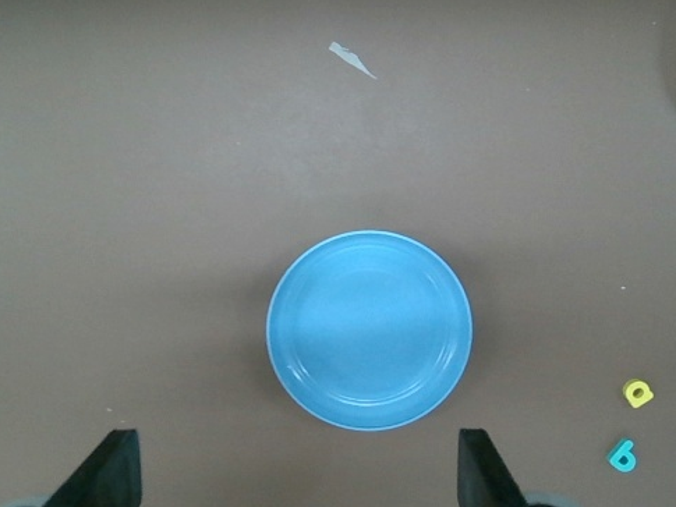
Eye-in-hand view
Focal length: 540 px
Find the true width of the blue plate at x=368, y=332.
[A] 5.4 cm
[B] 10.3 cm
[C] 19.8 cm
[C] 19.8 cm
What distance is the blue plate at x=368, y=332 from the camera at?
[A] 53.8 cm
[B] 37.5 cm
[A] 53.8 cm
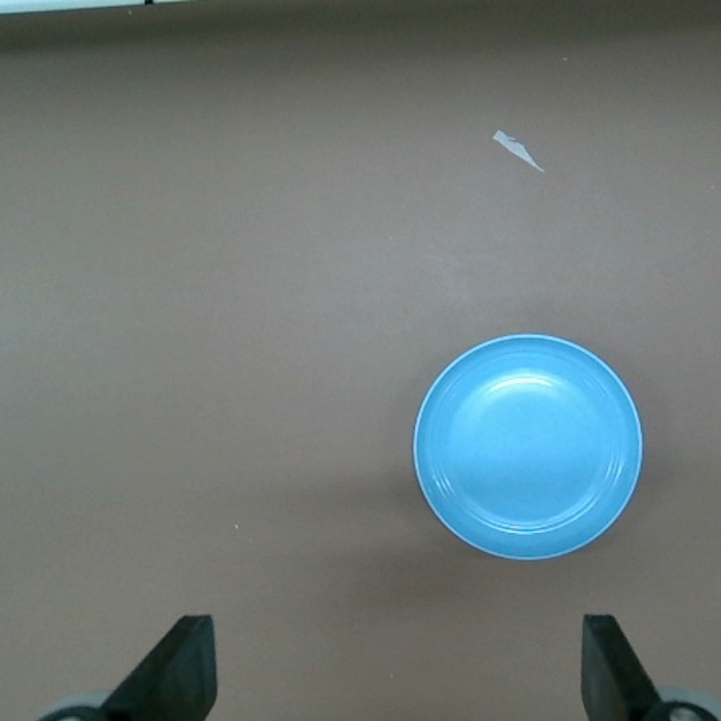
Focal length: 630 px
What distance is the blue plate at x=528, y=430 from the camera at?
[A] 106.5 cm
[B] 29.3 cm
[C] 55.9 cm
[C] 55.9 cm
